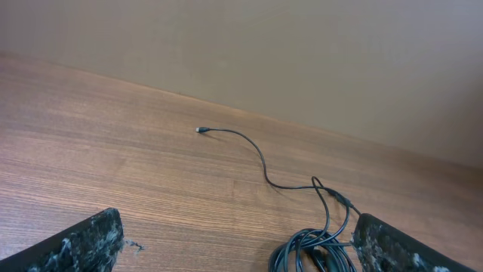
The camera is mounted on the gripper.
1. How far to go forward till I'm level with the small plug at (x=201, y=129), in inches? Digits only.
14.4
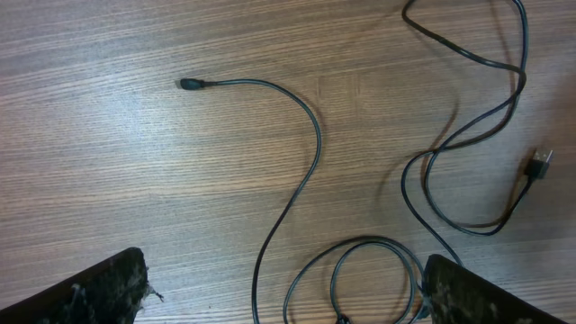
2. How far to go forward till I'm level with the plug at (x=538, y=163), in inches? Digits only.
7.1
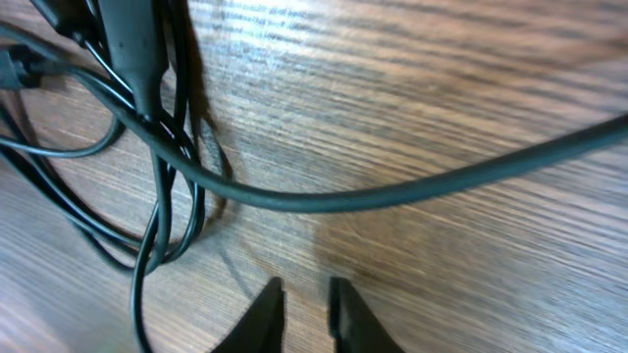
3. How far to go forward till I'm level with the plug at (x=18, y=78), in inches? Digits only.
1.7
